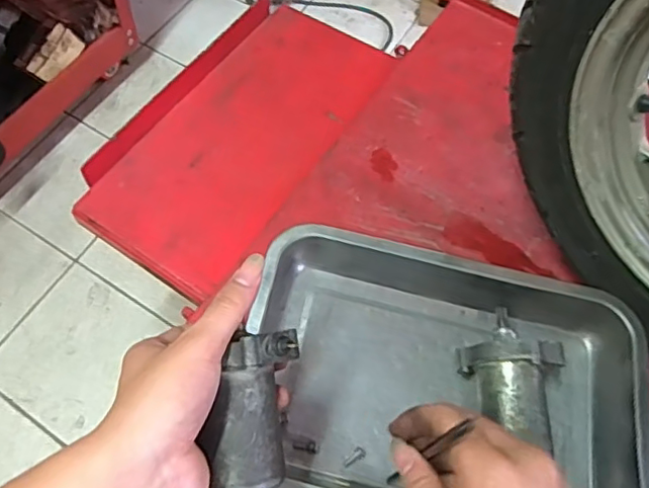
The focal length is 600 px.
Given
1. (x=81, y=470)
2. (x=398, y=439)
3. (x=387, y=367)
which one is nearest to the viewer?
(x=81, y=470)

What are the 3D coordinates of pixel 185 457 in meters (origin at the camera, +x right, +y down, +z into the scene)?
(-0.070, 0.106, 0.304)

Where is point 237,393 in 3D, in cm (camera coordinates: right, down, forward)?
(-5.0, 8.4, 34.3)

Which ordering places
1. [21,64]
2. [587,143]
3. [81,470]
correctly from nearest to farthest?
[81,470] < [587,143] < [21,64]

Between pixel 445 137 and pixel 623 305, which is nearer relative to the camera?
pixel 623 305

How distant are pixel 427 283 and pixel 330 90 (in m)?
0.245

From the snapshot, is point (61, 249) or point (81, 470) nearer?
point (81, 470)

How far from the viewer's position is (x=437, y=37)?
2.239 ft

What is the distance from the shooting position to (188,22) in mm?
1103

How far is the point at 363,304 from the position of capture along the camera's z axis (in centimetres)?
53.4

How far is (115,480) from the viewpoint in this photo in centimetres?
27.8

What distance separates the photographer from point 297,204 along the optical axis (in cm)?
57.5

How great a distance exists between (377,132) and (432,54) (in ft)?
0.431

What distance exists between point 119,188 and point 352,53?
11.92 inches

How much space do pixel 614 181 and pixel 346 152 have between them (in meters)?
0.243

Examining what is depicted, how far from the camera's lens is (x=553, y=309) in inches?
21.06

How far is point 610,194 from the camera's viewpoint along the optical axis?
0.482 meters

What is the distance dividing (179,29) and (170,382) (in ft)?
3.095

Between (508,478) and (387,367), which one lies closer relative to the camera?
(508,478)

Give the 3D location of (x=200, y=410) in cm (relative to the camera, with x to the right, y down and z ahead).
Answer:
(-6.5, 8.5, 31.2)

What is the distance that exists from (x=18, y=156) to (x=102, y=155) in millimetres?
450

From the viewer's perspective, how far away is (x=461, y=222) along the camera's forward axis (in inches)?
22.92

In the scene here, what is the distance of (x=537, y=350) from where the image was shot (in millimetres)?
467
